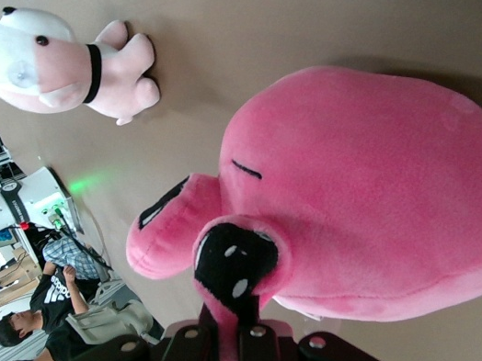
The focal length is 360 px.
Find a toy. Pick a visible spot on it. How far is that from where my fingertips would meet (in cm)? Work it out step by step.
Where the fingertips would meet: at (233, 303), depth ≈ 16.4 cm
Toy: at (370, 197), depth ≈ 16.5 cm
Ahead = object depth - fingertip depth = 16.5 - 16.4 = 0.1 cm
Right of the fingertips ≈ 6.3 cm
Down from the fingertips ≈ -4.9 cm
Distance = √(ahead² + right² + down²) = √(0.1² + 6.3² + (-4.9)²) = 8.0 cm
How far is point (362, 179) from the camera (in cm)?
16.6
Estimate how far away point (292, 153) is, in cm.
17.7
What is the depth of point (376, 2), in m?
0.242
